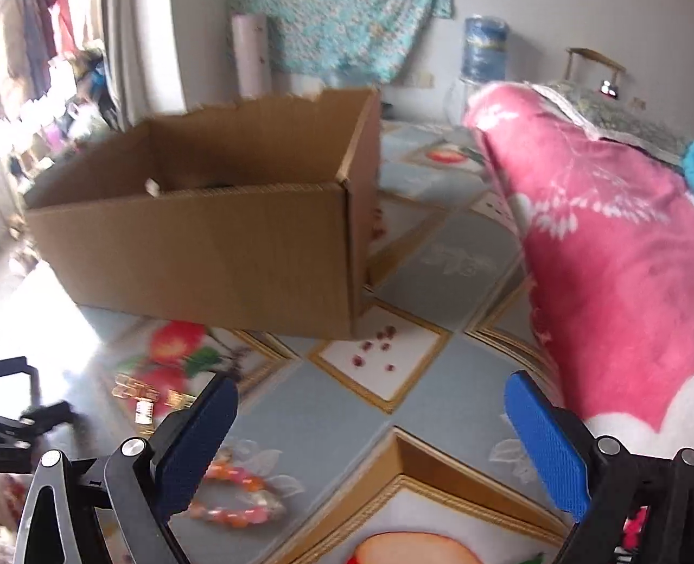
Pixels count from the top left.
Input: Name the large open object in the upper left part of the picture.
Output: A cardboard box
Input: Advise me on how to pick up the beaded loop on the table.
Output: Grip it gently by a few beads and lift slowly so the strand isn't strained.
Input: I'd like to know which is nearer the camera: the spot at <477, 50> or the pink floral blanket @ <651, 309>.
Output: The pink floral blanket @ <651, 309>
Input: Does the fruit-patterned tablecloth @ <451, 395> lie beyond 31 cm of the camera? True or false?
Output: False
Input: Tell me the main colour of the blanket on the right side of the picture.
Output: The blanket is mainly pink.
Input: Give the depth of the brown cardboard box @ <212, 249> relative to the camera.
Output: About 15.6 cm
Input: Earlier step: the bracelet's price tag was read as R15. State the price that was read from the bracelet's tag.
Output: R15
